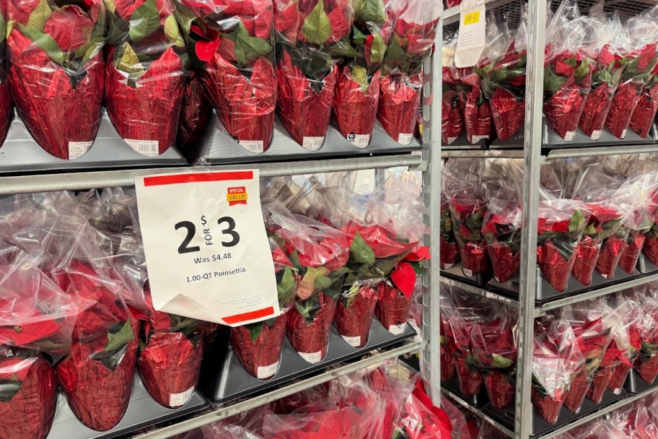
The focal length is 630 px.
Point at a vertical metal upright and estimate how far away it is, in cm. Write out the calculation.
Position in the image: (432, 211)
Endpoints: (435, 0), (435, 404)
Size in pixels = 404 - 0 = 404 px
True size ≈ 80.4 cm
Depth = focal length * true size / size in pixels = 630 * 80.4 / 404 = 125.4 cm
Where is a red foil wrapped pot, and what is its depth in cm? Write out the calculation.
Position in the image: (147, 102)
Endpoints: (140, 153), (164, 50)
Size in pixels = sqrt((164 - 140)^2 + (153 - 50)^2) = 106 px
True size ≈ 15.0 cm
Depth = focal length * true size / size in pixels = 630 * 15.0 / 106 = 89.2 cm
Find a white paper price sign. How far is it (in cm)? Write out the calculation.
Position in the image: (207, 247)
Endpoints: (172, 175), (244, 322)
Size in pixels = sqrt((244 - 172)^2 + (322 - 175)^2) = 164 px
True size ≈ 25.4 cm
Depth = focal length * true size / size in pixels = 630 * 25.4 / 164 = 97.6 cm
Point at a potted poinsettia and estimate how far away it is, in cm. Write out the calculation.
Position in the image: (98, 347)
Endpoints: (91, 262), (104, 429)
Size in pixels = sqrt((104 - 91)^2 + (429 - 262)^2) = 168 px
True size ≈ 24.2 cm
Depth = focal length * true size / size in pixels = 630 * 24.2 / 168 = 90.8 cm
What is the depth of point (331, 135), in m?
1.099
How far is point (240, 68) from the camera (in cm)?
95.2
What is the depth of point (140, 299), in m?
0.934
